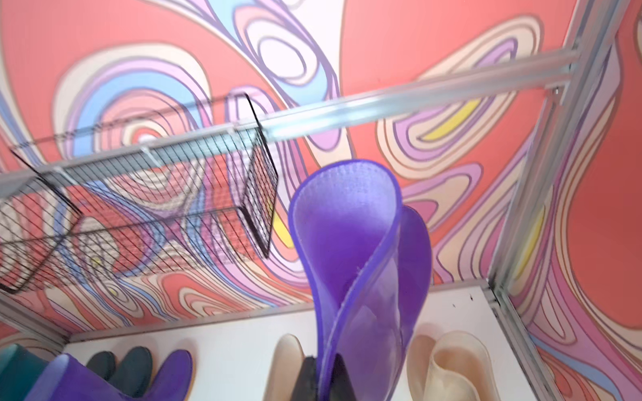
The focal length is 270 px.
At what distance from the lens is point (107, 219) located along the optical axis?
550 mm

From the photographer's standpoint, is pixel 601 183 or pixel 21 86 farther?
pixel 21 86

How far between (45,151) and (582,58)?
0.79 m

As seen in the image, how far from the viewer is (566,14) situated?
34.8 centimetres

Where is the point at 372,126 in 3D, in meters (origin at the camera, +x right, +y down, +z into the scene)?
(0.080, -0.107, 0.431)

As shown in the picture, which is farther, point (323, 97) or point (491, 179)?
point (491, 179)

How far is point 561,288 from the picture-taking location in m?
0.44

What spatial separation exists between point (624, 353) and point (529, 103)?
1.103 ft

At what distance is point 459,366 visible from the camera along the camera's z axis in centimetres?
28.7

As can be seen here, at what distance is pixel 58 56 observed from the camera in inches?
14.81

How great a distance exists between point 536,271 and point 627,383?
0.642ft

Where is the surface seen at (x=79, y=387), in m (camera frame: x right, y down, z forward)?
(-0.352, 0.255, 0.387)

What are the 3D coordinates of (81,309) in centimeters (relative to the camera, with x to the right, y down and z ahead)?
(-63.9, 27.2, 72.1)

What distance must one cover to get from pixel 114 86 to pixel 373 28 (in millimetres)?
365

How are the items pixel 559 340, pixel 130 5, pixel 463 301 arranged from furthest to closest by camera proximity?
pixel 463 301, pixel 559 340, pixel 130 5

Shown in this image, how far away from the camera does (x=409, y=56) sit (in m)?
0.37

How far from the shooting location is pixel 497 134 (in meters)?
0.43

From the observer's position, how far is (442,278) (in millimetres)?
651

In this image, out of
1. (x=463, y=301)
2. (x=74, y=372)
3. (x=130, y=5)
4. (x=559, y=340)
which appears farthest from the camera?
(x=463, y=301)

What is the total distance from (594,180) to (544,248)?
166 millimetres

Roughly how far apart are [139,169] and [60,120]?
0.477 feet

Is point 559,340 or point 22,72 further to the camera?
point 559,340

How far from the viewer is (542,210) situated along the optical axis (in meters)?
0.47
